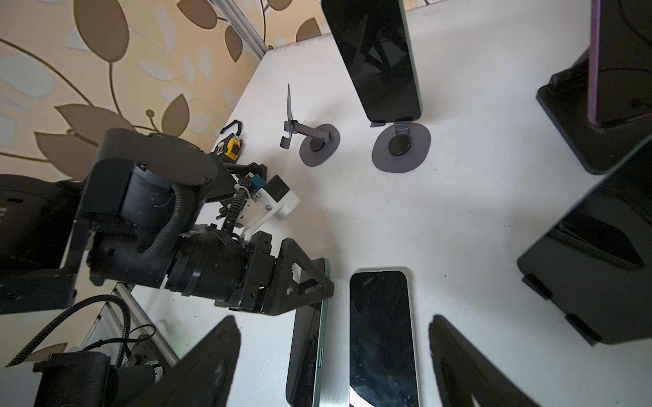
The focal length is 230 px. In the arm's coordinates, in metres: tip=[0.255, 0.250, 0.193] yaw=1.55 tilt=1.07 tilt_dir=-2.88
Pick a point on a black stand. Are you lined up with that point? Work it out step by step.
Black stand: at (581, 134)
Spot straight below the gripper: (411, 334)
Gap right in the image ≈ 0.199 m
Gap up in the image ≈ 0.163 m
Image right, in the arm's axes = (cos(yaw), sin(yaw)) = (cos(1.55), sin(1.55)) = (0.021, 1.000)
Image up, in the arm's axes = (-sin(yaw), cos(yaw)) = (-1.000, 0.021)
Move = gap right · image right + gap up · image up = 0.199 · (0.021, 1.000) + 0.163 · (-1.000, 0.021) = (-0.159, 0.202) m
Target = tip + move = (0.255, 0.250) + (-0.159, 0.202) = (0.096, 0.452) m
Distance to move = √((-0.159)² + 0.202²) = 0.257 m
Lined up (within 0.02 m)? 0.257 ≥ 0.02, so no
